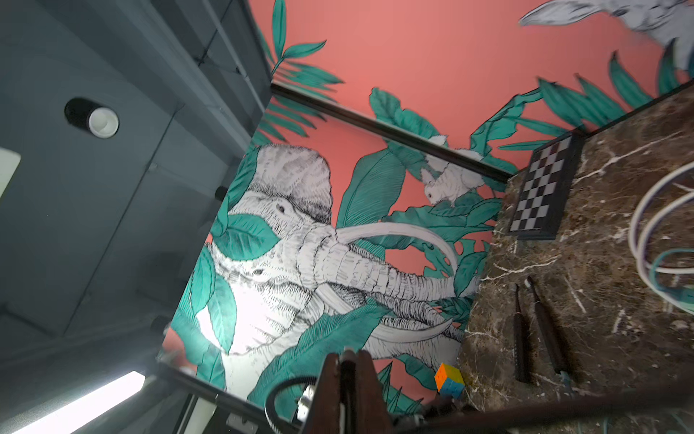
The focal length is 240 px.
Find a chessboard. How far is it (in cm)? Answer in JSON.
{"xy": [538, 213], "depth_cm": 59.0}
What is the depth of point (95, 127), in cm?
126.3
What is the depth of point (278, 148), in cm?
91.6
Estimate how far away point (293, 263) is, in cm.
86.0
